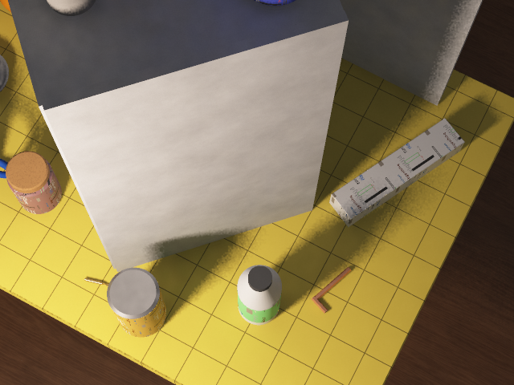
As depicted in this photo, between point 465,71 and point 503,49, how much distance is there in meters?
0.108

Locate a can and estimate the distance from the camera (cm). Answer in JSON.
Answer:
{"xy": [136, 301], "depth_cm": 127.4}

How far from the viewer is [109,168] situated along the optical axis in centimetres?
106.5

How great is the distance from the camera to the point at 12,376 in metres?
2.116

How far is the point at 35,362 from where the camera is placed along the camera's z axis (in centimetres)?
212.7

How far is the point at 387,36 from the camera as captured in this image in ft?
4.587

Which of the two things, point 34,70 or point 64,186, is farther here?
point 64,186

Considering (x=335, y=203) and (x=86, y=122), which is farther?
(x=335, y=203)

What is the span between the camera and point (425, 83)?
4.778 feet

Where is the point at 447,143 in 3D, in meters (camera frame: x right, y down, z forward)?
(0.267, -0.068, 1.439)

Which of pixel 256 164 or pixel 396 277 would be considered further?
pixel 396 277

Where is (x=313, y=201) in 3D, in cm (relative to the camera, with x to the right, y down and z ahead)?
(7.8, 1.3, 140.9)

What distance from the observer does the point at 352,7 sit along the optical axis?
1379mm

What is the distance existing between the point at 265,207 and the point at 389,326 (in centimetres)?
23.5

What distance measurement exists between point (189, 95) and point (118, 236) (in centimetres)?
35.6

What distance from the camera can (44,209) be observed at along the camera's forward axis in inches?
55.92

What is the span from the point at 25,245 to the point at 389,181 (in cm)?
51.2

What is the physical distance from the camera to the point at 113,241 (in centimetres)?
128.8

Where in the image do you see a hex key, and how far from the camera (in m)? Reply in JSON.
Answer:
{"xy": [328, 288], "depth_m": 1.401}
